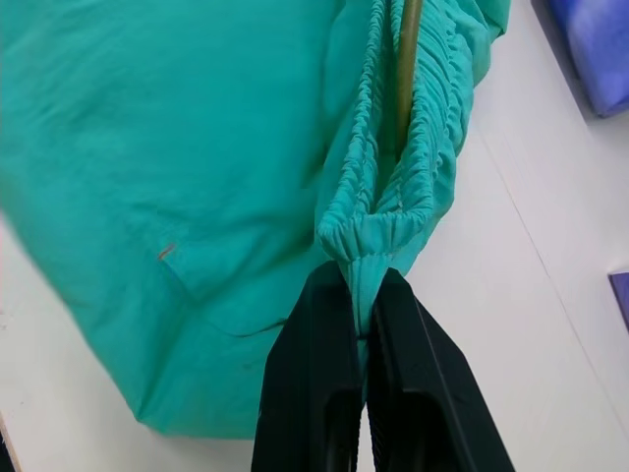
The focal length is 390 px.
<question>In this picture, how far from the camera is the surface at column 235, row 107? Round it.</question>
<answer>7 inches.</answer>
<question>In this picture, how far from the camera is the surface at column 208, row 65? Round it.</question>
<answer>7 inches.</answer>
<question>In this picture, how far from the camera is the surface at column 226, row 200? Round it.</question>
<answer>7 inches.</answer>
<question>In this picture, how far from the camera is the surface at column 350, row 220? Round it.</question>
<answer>3 inches.</answer>
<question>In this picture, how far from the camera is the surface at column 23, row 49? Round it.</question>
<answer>6 inches.</answer>
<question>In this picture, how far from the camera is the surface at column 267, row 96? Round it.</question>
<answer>8 inches.</answer>
